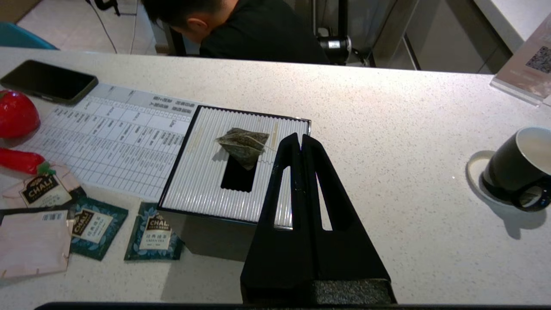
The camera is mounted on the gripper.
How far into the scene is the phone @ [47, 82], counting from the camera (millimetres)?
537 mm
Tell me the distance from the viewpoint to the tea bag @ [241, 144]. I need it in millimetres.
286 mm
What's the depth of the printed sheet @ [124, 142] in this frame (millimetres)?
484 mm
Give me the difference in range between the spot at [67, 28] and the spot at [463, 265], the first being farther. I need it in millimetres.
1536 mm
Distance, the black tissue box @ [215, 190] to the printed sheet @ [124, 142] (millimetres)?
301 mm
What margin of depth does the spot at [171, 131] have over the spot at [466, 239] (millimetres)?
92 mm
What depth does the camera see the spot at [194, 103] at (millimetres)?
542 mm
